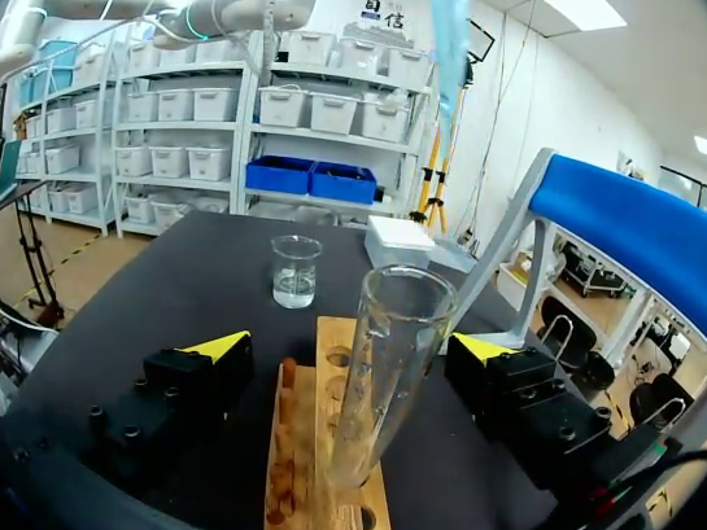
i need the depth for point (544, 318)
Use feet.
3 ft
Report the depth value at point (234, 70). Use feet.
5 ft
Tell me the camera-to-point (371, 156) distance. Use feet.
7 ft
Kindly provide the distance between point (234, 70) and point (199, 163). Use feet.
2 ft
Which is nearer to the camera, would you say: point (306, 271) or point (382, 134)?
point (306, 271)
